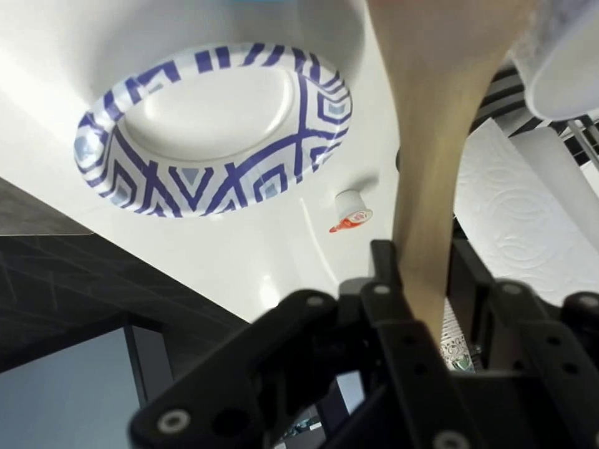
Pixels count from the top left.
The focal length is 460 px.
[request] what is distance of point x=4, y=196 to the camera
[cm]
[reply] 170.6 centimeters
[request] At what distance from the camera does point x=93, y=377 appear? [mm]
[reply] 3006 millimeters
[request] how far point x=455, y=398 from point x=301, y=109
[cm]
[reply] 24.1 centimeters
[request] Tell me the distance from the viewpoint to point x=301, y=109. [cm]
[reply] 29.1 centimeters
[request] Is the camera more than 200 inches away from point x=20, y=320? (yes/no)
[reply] no
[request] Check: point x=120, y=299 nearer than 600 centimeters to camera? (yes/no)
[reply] yes
